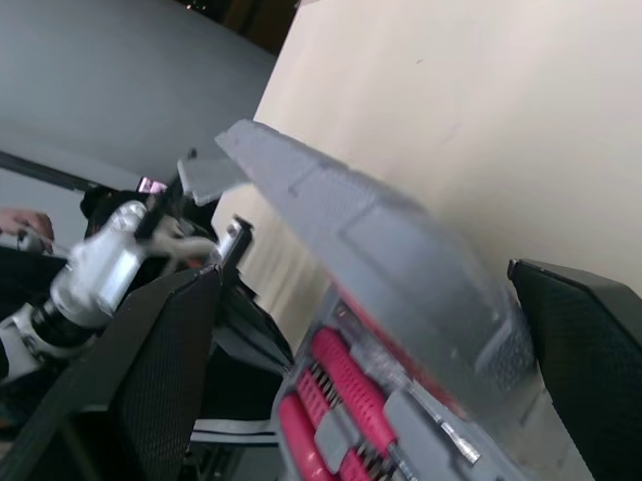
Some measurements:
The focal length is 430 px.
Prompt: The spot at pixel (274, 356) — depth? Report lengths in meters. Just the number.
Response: 0.270

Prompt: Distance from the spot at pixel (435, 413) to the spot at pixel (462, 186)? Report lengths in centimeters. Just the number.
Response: 11.7

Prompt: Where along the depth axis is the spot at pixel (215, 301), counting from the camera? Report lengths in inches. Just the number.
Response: 3.7

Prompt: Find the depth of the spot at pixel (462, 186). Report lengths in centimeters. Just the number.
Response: 23.1

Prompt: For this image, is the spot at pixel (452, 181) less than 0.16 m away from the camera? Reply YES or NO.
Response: NO

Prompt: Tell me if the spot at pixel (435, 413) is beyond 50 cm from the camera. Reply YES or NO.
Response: NO

